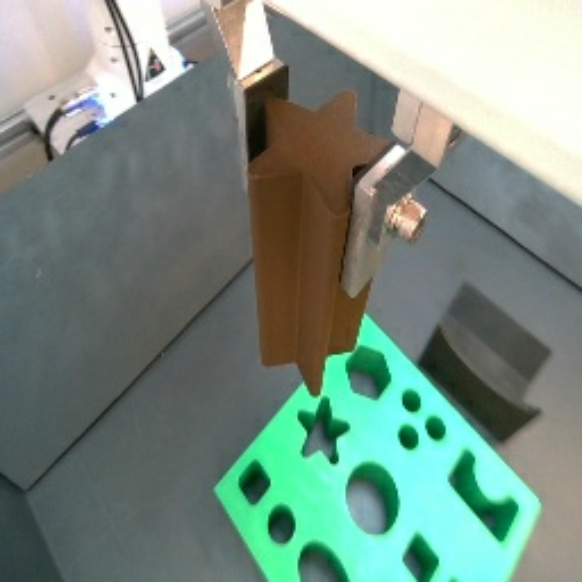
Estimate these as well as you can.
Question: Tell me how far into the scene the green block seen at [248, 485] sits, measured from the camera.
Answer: about 38.7 centimetres

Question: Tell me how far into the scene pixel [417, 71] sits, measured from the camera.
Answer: about 7.2 centimetres

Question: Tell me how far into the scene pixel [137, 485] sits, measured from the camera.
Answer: about 39.7 centimetres

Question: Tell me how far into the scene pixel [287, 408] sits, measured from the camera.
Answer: about 38.7 centimetres

